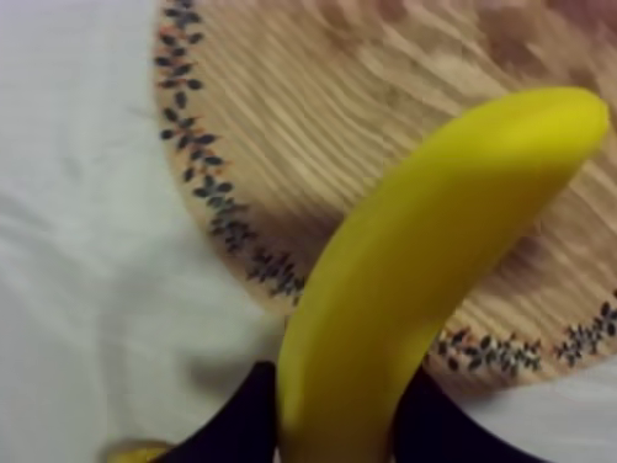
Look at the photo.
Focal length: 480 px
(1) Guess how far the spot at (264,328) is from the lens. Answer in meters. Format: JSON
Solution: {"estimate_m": 0.292}
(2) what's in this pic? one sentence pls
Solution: A yellow banana-shaped object is held up close to the camera, above a round wood-grain board with a leafy border on a white surface.
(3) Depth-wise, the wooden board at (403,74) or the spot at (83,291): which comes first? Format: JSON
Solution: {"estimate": "wooden board at (403,74)"}
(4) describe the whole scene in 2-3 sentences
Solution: A curved yellow object that looks like a banana fills much of the view, with dark gripper parts around its lower end. Behind it is a round wood-grain board or mat with a dark leaf-pattern border, lying on a whitish surface. A bit of something else yellow shows at the bottom edge, and the image is somewhat blurry.
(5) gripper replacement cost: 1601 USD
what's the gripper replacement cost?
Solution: 1601 USD
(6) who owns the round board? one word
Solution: Unknown
